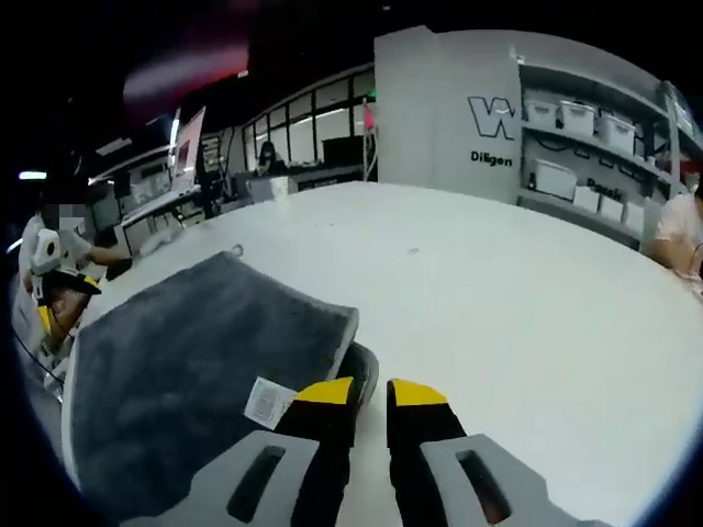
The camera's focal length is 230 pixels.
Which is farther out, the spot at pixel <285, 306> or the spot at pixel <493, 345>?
spot at pixel <285, 306>

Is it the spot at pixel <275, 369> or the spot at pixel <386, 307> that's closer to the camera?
spot at pixel <275, 369>

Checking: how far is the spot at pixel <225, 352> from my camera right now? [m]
0.165

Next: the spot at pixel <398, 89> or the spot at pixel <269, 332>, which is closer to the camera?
spot at pixel <269, 332>

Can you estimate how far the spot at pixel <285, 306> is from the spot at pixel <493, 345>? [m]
0.201

